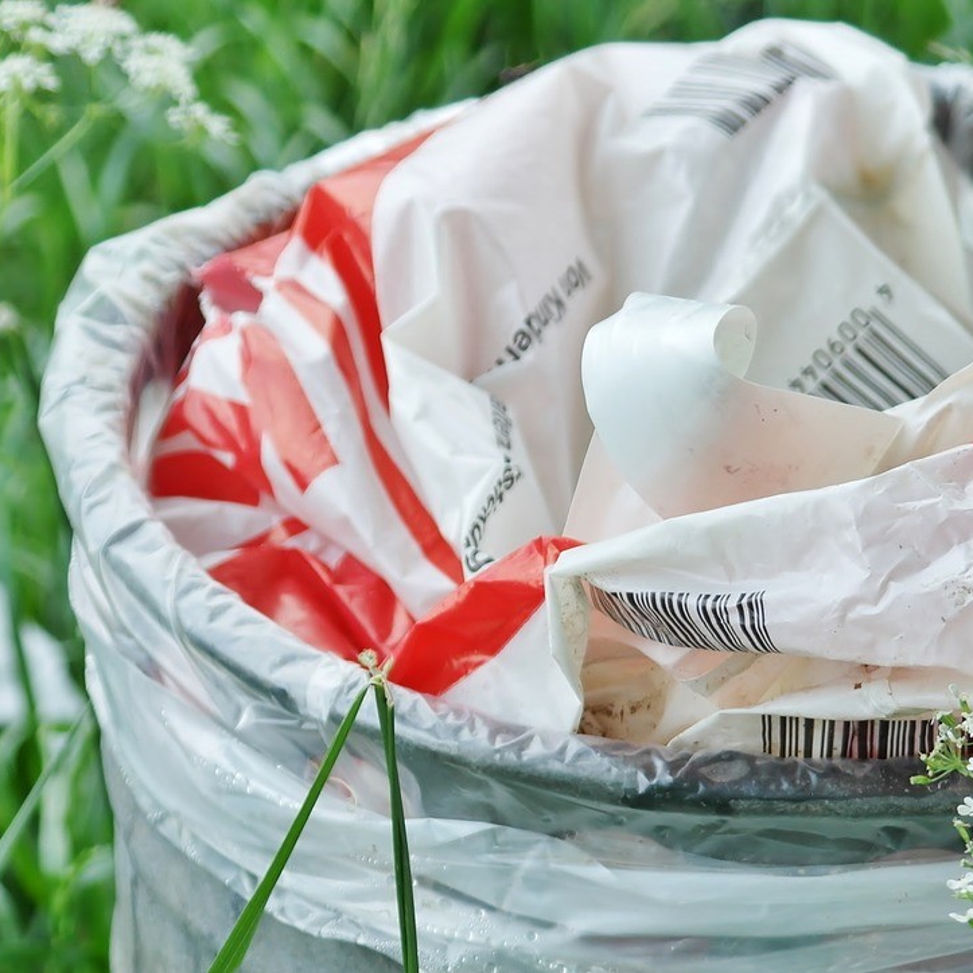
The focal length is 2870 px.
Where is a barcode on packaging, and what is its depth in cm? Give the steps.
Pixel: (693, 618)
Edges: (592, 602), (770, 630)
Span in the image = sqrt((770 - 592)**2 + (630 - 602)**2) = 180 px
Real span ~ 4.1 cm
Depth = focal length * real span / span in the image = 2870 * 4.1 / 180 = 65.4 cm
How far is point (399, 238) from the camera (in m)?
0.80
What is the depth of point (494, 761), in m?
0.63
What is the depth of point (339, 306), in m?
0.80
